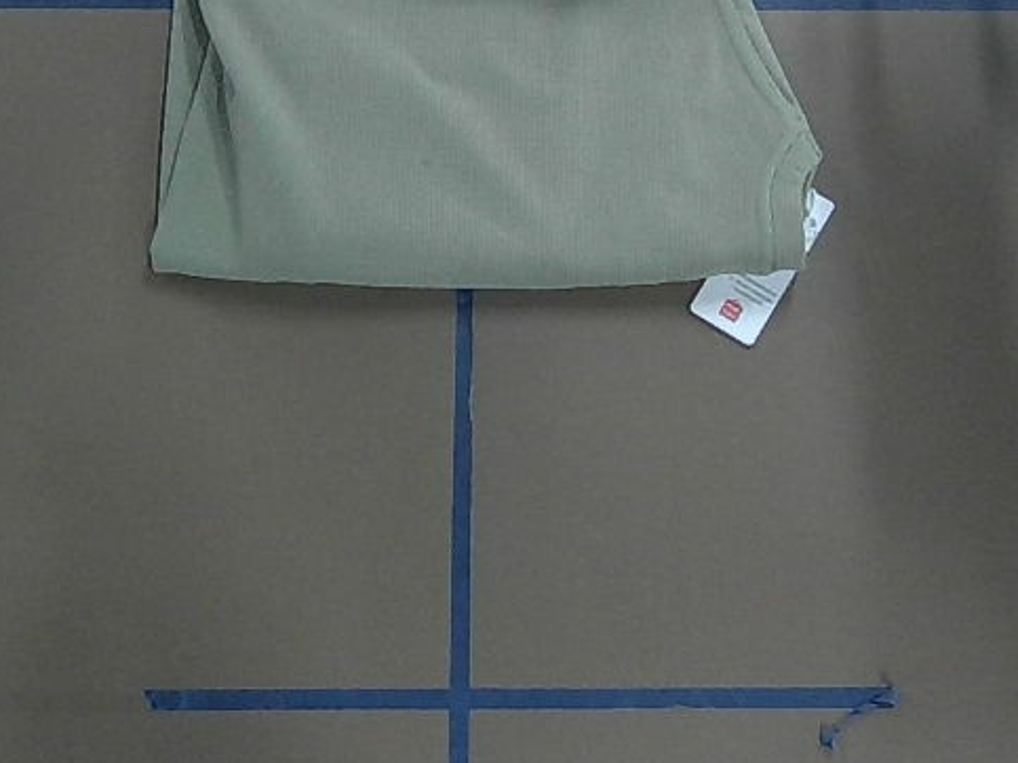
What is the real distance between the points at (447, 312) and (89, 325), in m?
0.20
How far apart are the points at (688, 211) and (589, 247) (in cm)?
5.9
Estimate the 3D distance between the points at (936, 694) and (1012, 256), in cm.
24.8
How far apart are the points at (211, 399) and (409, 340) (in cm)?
11.4
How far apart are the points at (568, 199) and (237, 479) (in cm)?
23.8
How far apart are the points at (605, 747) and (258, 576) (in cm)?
20.0
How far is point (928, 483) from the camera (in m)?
0.80
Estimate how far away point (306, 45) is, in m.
0.85
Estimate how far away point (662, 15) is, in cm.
88.3
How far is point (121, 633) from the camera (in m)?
0.77
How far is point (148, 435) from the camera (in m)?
0.81
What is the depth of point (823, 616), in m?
0.77
